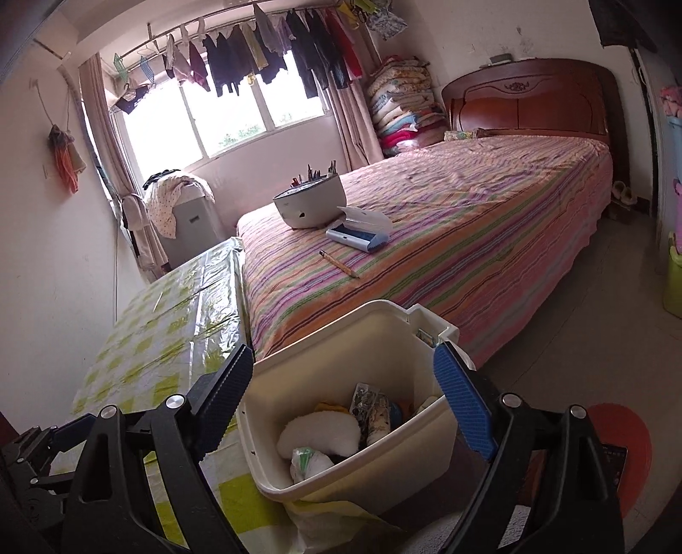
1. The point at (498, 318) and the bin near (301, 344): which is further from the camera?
point at (498, 318)
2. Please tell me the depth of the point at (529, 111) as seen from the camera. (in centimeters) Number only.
121.8
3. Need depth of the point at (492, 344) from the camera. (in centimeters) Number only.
55.1
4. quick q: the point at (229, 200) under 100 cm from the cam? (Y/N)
N
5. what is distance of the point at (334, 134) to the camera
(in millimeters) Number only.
2640
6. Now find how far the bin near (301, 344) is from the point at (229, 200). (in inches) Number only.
102.9
